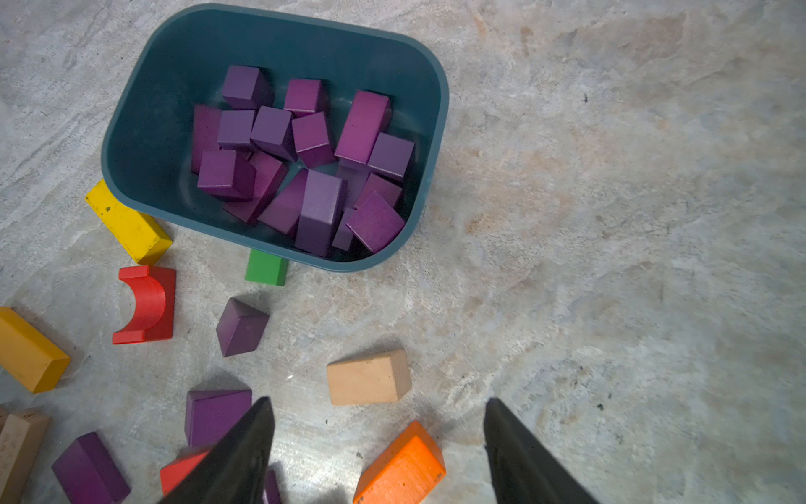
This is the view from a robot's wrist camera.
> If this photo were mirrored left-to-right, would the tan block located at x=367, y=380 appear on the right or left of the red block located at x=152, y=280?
Left.
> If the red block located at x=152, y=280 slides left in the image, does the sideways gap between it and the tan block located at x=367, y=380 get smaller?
No.
